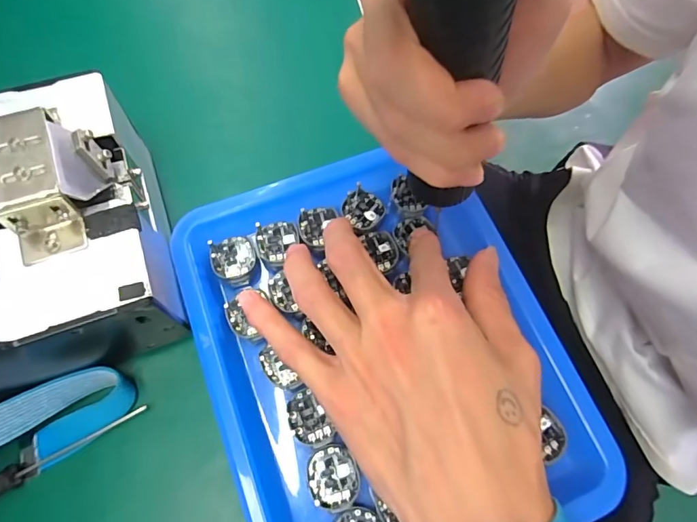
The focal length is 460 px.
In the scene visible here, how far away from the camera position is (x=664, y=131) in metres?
0.274

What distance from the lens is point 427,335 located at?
184mm

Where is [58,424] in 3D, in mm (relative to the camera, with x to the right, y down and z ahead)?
(-144, 80, 238)

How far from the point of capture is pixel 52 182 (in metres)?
0.178

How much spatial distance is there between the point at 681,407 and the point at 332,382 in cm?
34.9

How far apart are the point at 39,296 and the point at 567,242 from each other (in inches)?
17.93

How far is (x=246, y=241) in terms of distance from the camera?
26.8 cm

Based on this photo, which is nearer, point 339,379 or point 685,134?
point 339,379

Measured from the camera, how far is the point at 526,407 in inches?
7.58

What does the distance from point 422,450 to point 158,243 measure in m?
0.157

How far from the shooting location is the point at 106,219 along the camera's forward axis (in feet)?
0.640

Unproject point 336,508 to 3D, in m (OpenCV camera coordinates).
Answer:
(-0.006, 0.116, 0.228)

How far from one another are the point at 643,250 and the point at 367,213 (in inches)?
7.88

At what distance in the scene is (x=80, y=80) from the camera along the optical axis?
0.722 ft

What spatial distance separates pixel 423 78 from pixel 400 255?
0.132 m

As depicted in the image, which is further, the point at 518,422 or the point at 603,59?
the point at 603,59

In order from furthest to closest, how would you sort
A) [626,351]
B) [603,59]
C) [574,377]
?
1. [626,351]
2. [603,59]
3. [574,377]

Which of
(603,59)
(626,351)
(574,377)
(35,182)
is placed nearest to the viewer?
(35,182)

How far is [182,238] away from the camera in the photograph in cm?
25.0

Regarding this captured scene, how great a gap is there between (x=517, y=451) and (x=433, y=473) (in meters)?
0.034

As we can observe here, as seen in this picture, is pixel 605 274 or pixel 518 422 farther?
pixel 605 274

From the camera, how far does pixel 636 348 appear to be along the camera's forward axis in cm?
39.7

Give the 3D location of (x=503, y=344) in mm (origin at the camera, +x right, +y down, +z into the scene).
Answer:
(70, 37, 210)
